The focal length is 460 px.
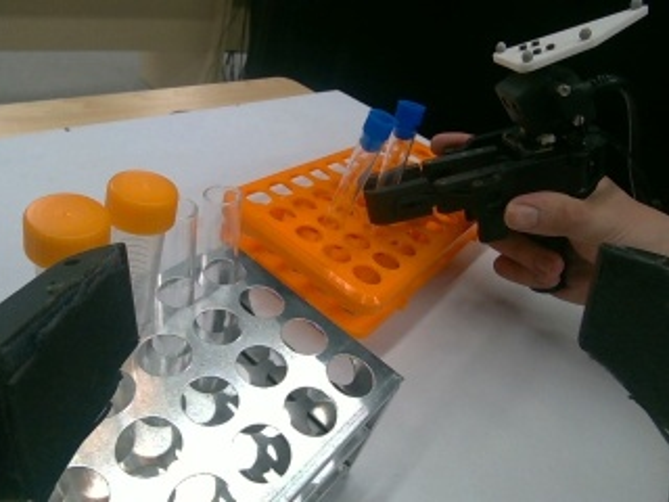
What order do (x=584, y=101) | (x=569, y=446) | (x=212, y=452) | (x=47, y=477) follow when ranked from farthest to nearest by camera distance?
(x=569, y=446)
(x=584, y=101)
(x=212, y=452)
(x=47, y=477)

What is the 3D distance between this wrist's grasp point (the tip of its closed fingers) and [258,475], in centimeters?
7.2

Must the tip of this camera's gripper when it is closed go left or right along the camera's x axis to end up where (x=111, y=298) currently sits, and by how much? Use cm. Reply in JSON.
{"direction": "left", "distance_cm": 4.2}

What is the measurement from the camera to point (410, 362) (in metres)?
0.288

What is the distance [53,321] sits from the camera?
0.202 feet

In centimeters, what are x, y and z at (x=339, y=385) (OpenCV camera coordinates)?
(0.2, 5.1, 17.3)

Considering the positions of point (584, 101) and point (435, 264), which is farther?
point (435, 264)

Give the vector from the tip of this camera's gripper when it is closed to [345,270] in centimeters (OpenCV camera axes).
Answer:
(0.3, 0.9, 14.9)

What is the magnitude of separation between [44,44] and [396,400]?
163.7cm

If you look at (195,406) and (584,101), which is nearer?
(195,406)

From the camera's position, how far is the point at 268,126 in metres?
0.507

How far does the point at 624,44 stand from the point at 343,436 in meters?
1.074

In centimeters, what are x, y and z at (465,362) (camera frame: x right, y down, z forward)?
(8.5, 7.3, 30.2)

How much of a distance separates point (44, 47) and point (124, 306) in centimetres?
169.7

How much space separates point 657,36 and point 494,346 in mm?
893

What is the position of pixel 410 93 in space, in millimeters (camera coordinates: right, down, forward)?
(210, -438, 1270)

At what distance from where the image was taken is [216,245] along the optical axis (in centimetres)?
18.2

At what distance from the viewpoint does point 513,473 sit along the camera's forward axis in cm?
24.6

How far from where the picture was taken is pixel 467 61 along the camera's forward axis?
1.139 metres

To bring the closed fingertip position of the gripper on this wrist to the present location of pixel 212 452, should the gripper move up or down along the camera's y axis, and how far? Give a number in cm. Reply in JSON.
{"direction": "down", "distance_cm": 5.8}

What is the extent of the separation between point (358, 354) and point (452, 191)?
13.3 centimetres

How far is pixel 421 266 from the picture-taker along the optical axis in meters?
0.291

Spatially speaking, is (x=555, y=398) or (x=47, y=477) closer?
(x=47, y=477)

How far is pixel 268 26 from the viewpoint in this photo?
1.398 metres

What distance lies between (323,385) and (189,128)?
1.199 feet

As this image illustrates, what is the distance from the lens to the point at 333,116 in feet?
1.912

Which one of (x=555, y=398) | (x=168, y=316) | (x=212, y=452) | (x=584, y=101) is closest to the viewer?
(x=212, y=452)
